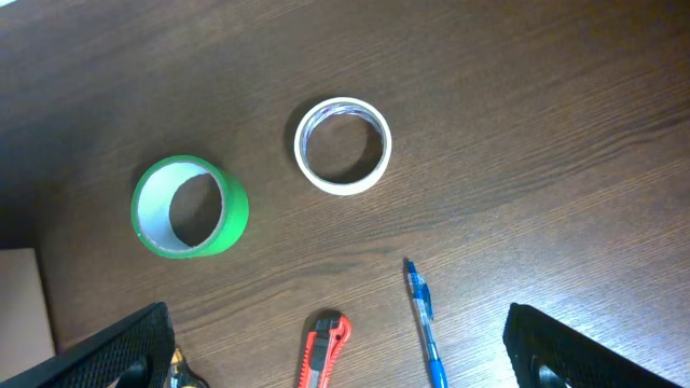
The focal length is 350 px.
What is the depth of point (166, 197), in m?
0.342
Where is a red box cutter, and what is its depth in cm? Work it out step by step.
Position in the image: (331, 329)
Opposite edges: (306, 344), (335, 357)
Span in pixels = √((335 - 306)² + (357 - 344)²) = 32 px
True span ≈ 2.8 cm
Depth = focal length × true span / span in pixels = 350 × 2.8 / 32 = 30.6 cm
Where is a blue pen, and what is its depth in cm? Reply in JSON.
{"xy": [417, 285], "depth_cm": 32.0}
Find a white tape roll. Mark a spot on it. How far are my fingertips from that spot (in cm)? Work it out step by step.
Where the fingertips would meet: pixel (341, 321), depth ≈ 9.5 cm
White tape roll: pixel (341, 106), depth ≈ 33.7 cm
Ahead = object depth - fingertip depth = 33.7 - 9.5 = 24.2 cm
Right of the fingertips ≈ 0.0 cm
Down from the fingertips ≈ -11.8 cm
Total distance = √(ahead² + right² + down²) = √(24.2² + 0.0² + (-11.8)²) = 26.9 cm
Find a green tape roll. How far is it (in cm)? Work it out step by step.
Position in the image: (176, 168)
Opposite edges: (190, 156), (190, 257)
Span in pixels = 257 - 156 = 101 px
True span ≈ 8.7 cm
Depth = focal length × true span / span in pixels = 350 × 8.7 / 101 = 30.1 cm
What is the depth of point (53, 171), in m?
0.368
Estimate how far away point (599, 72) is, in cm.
34.6
